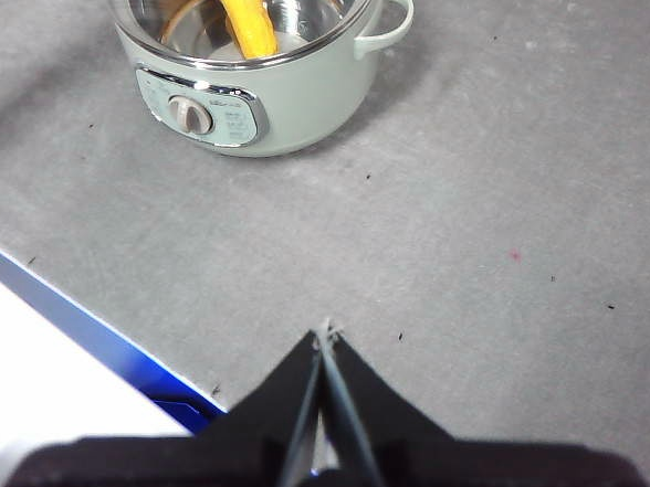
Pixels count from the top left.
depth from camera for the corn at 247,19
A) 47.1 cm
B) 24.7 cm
A) 47.1 cm
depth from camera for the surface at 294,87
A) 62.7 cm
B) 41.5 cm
B) 41.5 cm
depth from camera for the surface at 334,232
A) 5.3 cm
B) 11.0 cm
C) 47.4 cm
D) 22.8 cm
C) 47.4 cm
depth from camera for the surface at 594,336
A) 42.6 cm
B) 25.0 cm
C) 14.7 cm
A) 42.6 cm
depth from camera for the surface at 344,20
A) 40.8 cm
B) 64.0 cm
A) 40.8 cm
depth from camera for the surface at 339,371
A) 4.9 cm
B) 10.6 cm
B) 10.6 cm
